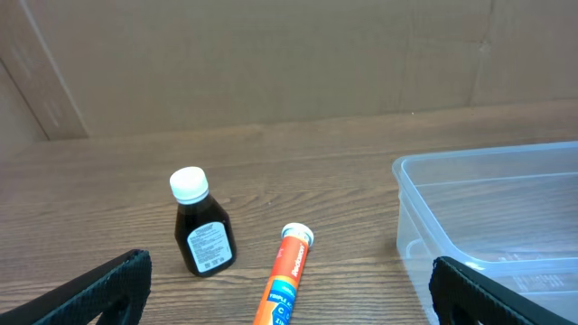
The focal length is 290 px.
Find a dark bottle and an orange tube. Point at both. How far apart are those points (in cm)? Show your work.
Dark bottle: pixel (203, 230), depth: about 26.7 cm
Orange tube: pixel (280, 294), depth: about 24.0 cm
Difference across the image: about 8.5 cm
Depth difference = 26.7 - 24.0 = 2.7 cm
Distance = sqrt(difference across the image^2 + depth difference^2) = sqrt(8.5^2 + 2.7^2) = 8.9 cm
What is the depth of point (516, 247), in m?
0.292
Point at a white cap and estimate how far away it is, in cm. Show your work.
Location: (190, 185)
Opposite edges: (183, 168), (194, 202)
Apparent size = sqrt((194 - 183)^2 + (202 - 168)^2) = 36 px
Real size: about 3.3 cm
Distance = focal length * real size / apparent size = 290 * 3.3 / 36 = 26.6 cm
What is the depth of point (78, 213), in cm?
40.2
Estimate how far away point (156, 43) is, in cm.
52.7
